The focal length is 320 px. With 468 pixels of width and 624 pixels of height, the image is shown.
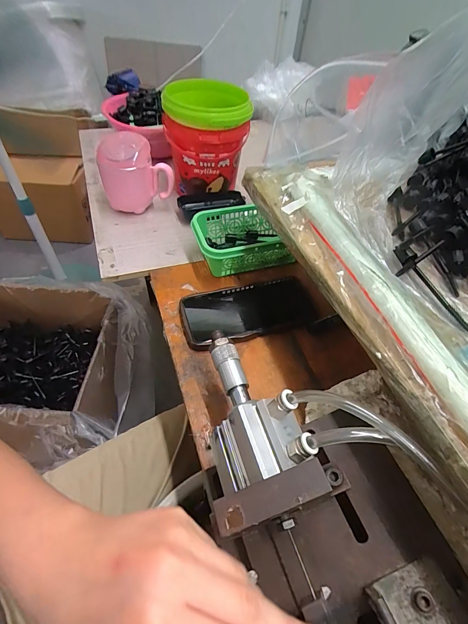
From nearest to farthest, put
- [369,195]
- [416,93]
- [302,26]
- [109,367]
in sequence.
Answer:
[416,93] → [369,195] → [109,367] → [302,26]

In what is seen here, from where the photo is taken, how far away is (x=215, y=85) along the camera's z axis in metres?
0.513

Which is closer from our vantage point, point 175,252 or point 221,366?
point 221,366

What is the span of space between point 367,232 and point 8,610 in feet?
1.557

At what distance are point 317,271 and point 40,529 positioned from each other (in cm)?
25.9

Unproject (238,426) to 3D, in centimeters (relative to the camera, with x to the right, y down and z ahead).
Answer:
(0.4, 8.1, 22.7)

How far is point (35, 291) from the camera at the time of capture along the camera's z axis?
0.760 metres

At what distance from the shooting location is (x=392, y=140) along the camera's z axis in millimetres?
268

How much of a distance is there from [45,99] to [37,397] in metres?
1.312

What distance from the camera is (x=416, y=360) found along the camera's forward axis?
0.203m

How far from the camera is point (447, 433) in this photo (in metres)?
0.180

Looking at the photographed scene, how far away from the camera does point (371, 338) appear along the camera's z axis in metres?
0.226

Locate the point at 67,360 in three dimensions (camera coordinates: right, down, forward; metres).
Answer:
(-0.423, 0.122, 0.806)

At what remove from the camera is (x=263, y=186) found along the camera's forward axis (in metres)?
0.353

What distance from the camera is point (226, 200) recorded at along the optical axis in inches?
21.38

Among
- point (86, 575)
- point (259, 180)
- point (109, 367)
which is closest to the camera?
point (86, 575)

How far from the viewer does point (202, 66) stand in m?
1.203

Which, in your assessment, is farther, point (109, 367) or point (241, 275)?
point (109, 367)

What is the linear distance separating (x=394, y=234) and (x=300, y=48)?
61.07 inches

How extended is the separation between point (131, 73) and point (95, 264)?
0.872 m

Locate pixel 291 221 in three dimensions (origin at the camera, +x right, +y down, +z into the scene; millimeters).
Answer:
(56, -88, 310)

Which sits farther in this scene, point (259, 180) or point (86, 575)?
point (259, 180)

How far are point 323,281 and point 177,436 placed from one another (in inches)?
12.77
